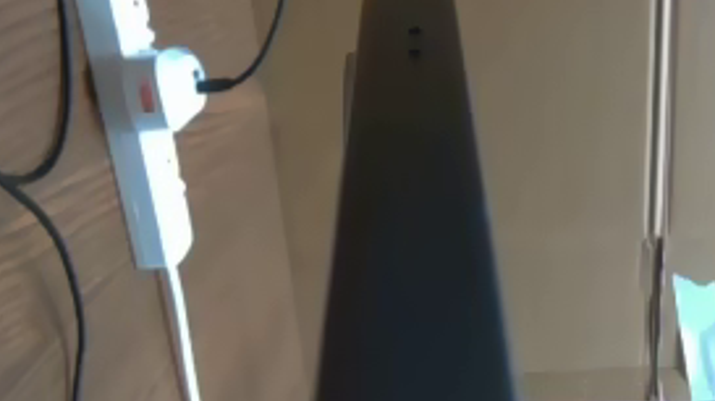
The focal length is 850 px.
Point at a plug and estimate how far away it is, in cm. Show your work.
Pixel: (147, 95)
Opposite edges: (102, 121), (203, 101)
Apparent span = √((203 - 102)² + (121 - 101)²) = 103 px
Physical span ≈ 6.6 cm
Distance = focal length · physical span / apparent span = 850 · 6.6 / 103 = 54.5 cm
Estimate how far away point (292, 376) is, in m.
1.022
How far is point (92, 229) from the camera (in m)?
0.546
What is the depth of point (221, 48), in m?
0.809
